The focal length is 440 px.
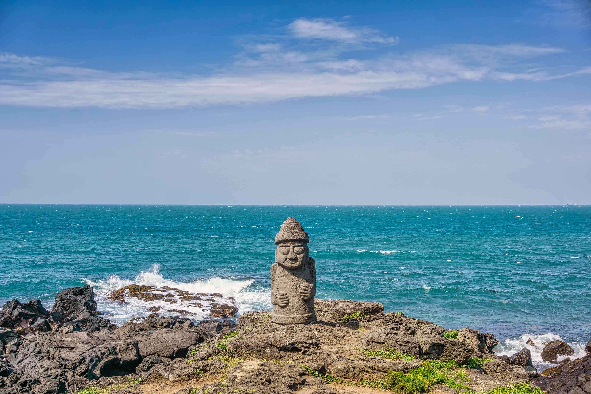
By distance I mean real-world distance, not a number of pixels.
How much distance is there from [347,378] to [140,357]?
29.5 ft

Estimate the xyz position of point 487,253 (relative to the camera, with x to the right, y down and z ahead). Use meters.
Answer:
(23.74, 6.94, 54.66)

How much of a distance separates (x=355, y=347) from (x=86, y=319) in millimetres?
17854

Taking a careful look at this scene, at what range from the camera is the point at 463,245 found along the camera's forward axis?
2463 inches

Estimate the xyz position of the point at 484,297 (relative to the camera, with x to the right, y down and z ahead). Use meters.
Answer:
(13.96, 7.41, 32.66)

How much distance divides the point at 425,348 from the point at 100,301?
2568cm

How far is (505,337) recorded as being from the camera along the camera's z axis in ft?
78.8

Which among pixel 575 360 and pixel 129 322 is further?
pixel 129 322

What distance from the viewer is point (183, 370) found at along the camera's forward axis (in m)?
11.3

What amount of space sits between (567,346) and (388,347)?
48.2ft

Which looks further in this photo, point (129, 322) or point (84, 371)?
point (129, 322)

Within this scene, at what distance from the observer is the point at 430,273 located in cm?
4134

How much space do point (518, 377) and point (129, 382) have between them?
10.9 meters

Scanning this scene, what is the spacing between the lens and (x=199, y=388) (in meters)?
10.1

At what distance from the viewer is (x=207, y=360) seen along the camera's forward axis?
11461 mm

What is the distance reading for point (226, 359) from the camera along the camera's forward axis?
1170 cm

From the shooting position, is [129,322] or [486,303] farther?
[486,303]

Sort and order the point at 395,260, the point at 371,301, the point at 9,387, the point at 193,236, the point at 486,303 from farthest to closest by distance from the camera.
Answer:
the point at 193,236
the point at 395,260
the point at 486,303
the point at 371,301
the point at 9,387

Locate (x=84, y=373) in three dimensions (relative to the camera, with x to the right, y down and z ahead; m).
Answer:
(-6.54, 5.46, 13.67)

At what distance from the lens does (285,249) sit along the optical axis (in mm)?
13336

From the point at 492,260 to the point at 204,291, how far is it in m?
32.6

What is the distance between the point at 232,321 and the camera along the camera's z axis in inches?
1046

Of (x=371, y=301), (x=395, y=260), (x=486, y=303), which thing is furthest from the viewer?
(x=395, y=260)
